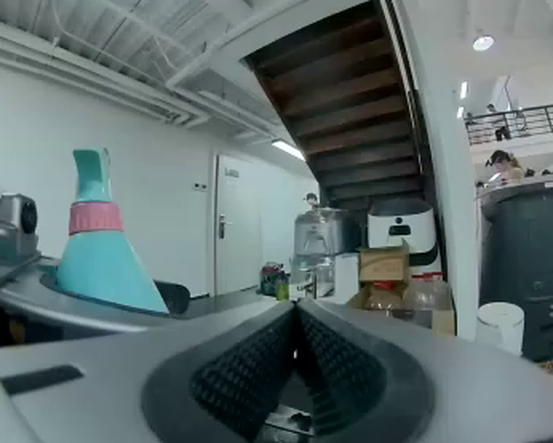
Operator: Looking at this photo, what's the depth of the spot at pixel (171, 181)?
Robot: roughly 2869 millimetres
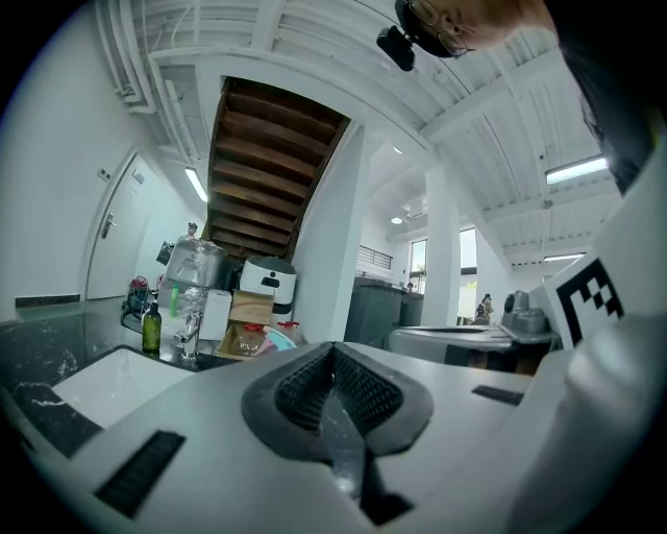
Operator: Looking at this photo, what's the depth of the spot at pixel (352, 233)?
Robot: roughly 966 millimetres
